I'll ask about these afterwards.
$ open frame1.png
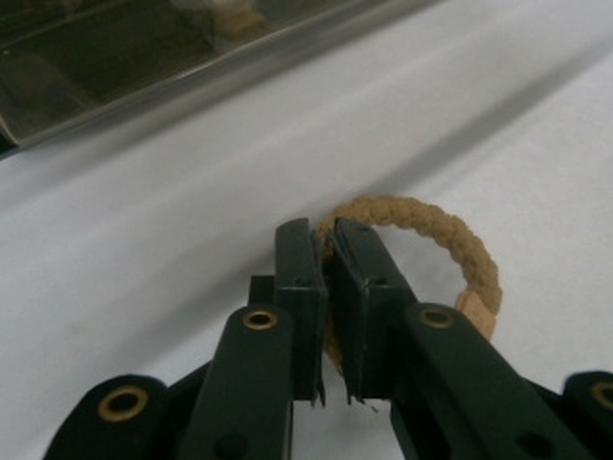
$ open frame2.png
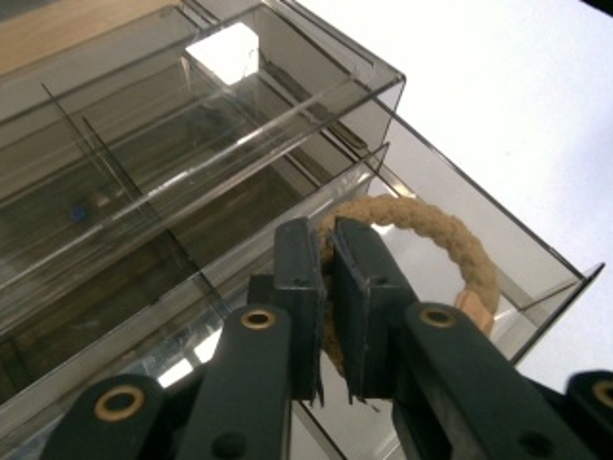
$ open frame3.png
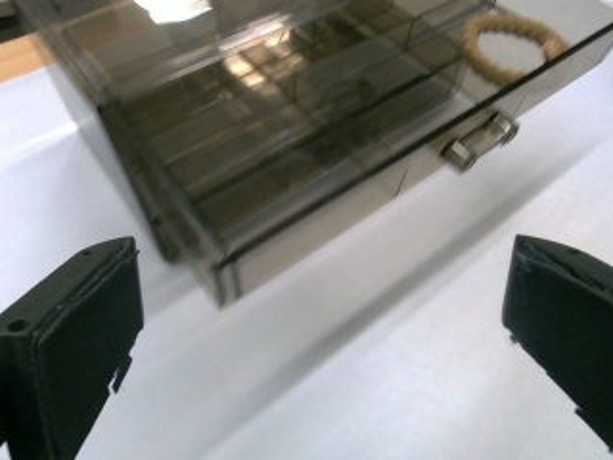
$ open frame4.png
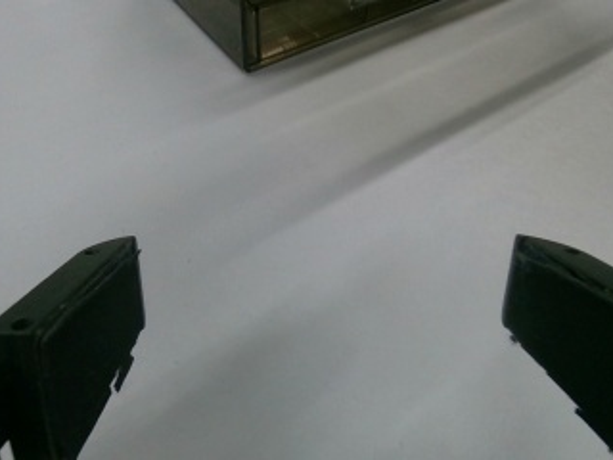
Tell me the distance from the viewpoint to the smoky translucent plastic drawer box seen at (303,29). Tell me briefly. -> 21.8 centimeters, roughly.
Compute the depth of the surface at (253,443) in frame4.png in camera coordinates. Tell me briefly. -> 12.2 centimeters or so.
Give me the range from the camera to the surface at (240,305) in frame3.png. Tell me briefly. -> About 21.0 centimeters from the camera.
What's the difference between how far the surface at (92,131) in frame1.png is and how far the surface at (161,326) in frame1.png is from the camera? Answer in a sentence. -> My estimate is 2.9 centimeters.
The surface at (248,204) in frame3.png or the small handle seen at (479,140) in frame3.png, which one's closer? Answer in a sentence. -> It looks like the small handle seen at (479,140) in frame3.png is nearer.
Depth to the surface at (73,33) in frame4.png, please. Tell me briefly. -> About 23.0 centimeters.
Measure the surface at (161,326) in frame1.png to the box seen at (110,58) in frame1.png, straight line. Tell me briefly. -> Around 9.8 centimeters.
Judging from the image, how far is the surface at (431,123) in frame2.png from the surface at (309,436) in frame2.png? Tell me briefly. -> ~19.5 centimeters
